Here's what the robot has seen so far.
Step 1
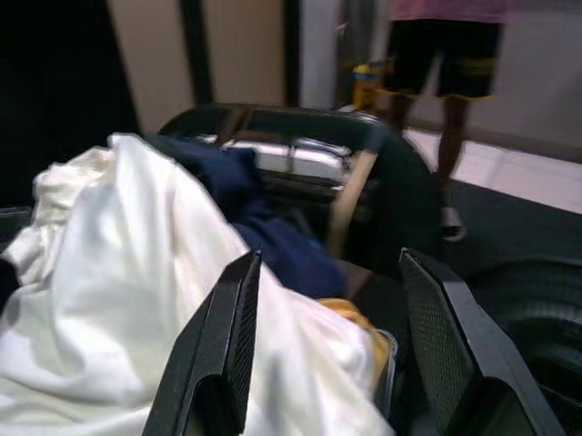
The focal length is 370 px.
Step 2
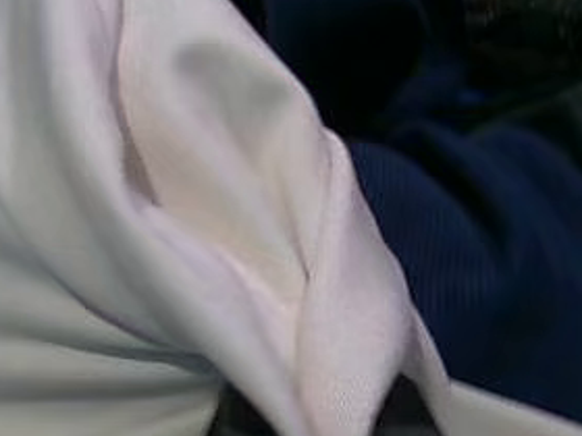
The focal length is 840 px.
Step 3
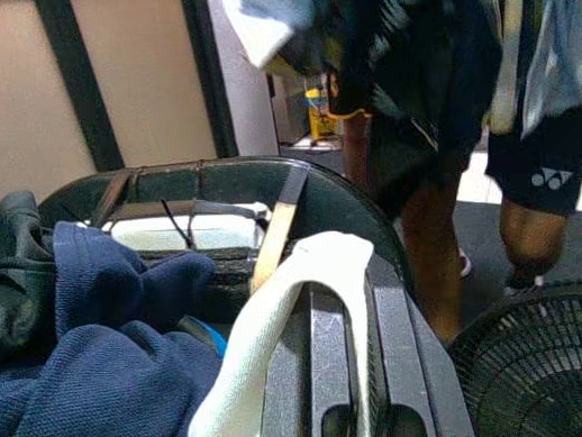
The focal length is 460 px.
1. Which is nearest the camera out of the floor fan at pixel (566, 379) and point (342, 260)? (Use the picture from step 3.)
Point (342, 260) is closer to the camera.
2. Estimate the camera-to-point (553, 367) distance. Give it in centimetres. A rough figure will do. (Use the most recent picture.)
I'd say 44 cm.
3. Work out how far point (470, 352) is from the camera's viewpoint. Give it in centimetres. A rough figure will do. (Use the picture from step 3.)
47 cm from the camera.
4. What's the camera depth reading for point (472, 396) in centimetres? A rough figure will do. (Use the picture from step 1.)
Roughly 7 cm.
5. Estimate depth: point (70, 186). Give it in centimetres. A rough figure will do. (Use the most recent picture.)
Point (70, 186) sits about 46 cm away.
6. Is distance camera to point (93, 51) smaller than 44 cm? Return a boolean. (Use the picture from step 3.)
false
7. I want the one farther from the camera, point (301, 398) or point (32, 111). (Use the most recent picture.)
Point (32, 111), I'd say.
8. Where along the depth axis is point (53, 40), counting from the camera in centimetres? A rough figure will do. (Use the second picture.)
I'd say 11 cm.
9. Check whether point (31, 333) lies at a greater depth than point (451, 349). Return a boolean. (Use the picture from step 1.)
true
